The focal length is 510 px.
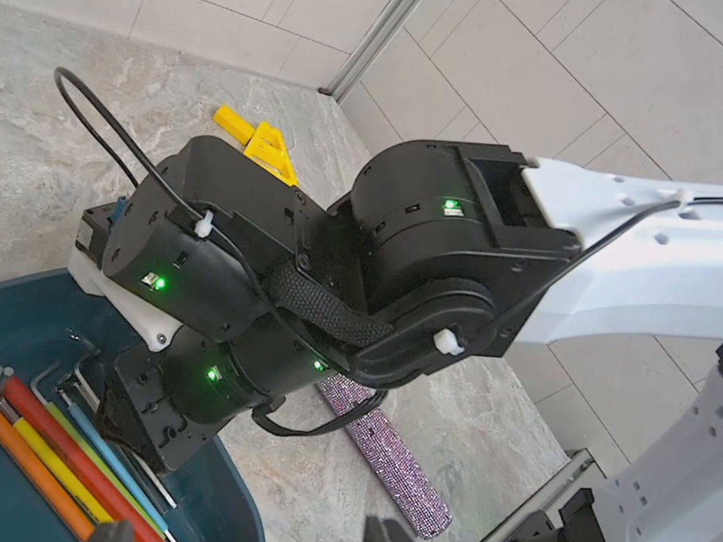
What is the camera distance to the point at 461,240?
0.20 meters

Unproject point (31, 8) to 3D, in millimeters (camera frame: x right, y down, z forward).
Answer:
(-405, -303, 547)

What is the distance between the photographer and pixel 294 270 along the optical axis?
21.3 centimetres

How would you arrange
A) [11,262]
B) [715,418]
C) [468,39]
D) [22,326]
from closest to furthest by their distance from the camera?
[22,326] → [11,262] → [715,418] → [468,39]

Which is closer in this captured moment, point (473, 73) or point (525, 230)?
point (525, 230)

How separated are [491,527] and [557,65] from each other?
570mm

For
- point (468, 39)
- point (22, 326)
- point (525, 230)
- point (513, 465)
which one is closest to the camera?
point (525, 230)

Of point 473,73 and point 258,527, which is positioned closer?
point 258,527

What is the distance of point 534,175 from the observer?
0.23m

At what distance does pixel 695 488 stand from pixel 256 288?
0.36m

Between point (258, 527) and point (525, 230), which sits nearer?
point (525, 230)

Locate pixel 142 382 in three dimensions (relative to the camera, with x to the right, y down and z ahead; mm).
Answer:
(-122, 58, 269)

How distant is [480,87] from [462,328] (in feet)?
2.32

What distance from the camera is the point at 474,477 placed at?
0.61 meters

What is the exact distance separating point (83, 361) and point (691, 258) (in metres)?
0.37

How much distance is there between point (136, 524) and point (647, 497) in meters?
0.38

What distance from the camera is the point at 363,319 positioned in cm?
21.4

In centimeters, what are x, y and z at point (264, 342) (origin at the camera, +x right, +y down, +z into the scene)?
(-4.9, 3.2, 24.3)

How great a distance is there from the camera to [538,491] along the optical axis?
0.67 metres

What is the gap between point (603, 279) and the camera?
0.22 m

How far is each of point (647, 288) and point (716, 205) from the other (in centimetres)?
5.4

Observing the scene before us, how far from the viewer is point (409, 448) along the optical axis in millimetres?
564

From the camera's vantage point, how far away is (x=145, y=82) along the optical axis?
59.7cm
